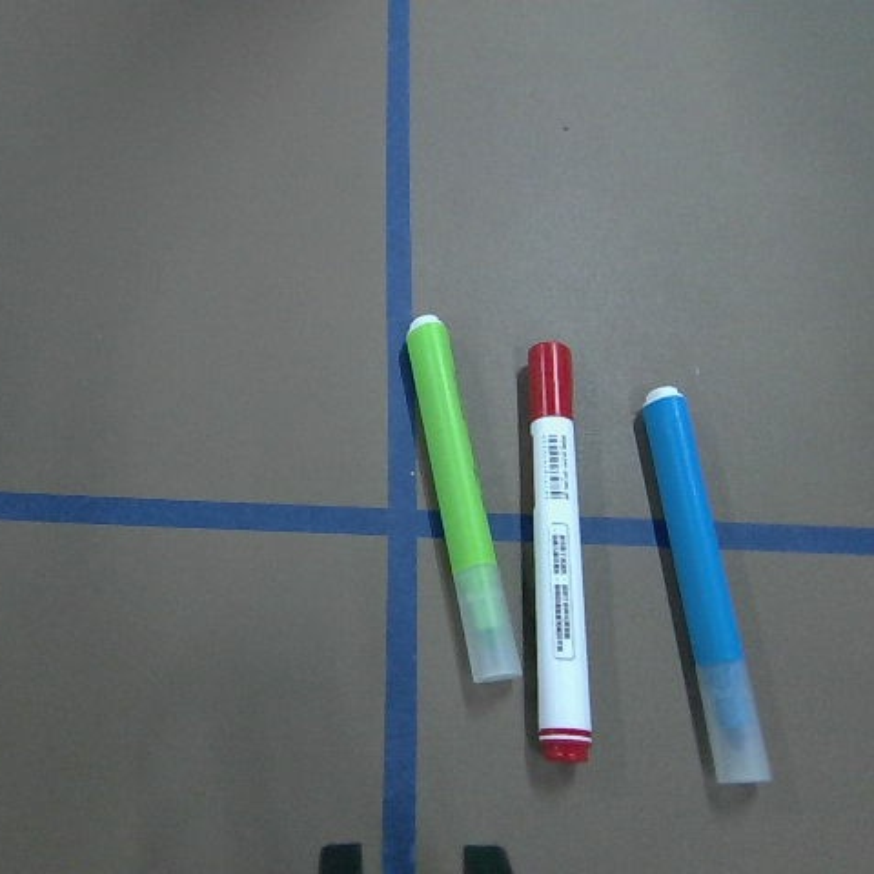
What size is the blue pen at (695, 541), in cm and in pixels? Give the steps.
True size: about 13.1 cm
Edges: (664, 386), (744, 782)
Apparent size = sqrt((744 - 664)^2 + (782 - 386)^2) = 404 px
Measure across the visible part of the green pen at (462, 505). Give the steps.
True size: about 13.1 cm
Edges: (424, 315), (498, 679)
Apparent size = sqrt((498 - 424)^2 + (679 - 315)^2) = 371 px
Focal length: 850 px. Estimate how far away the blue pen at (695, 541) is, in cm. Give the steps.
Distance from the camera = focal length * true size / apparent size = 850 * 13.1 / 404 = 27.6 cm
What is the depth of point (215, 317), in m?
0.323
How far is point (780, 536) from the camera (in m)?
0.292
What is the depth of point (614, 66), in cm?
38.6
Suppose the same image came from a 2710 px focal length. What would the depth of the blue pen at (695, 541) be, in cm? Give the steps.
Distance from the camera = focal length * true size / apparent size = 2710 * 13.1 / 404 = 87.9 cm
